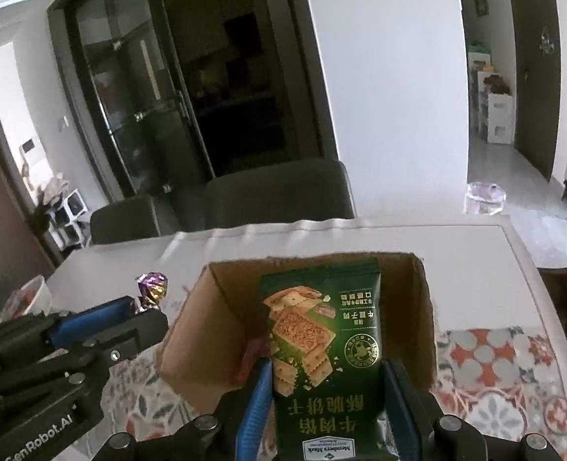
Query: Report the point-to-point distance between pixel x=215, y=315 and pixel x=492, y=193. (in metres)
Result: 1.69
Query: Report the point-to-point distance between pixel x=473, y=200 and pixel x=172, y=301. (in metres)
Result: 1.53
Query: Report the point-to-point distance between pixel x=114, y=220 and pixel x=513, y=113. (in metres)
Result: 3.52
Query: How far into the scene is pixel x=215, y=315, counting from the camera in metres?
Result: 0.33
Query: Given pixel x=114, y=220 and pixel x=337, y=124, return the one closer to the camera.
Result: pixel x=114, y=220
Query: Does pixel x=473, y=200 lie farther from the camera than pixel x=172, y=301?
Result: yep
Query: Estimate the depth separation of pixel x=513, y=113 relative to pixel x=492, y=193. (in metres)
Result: 0.97
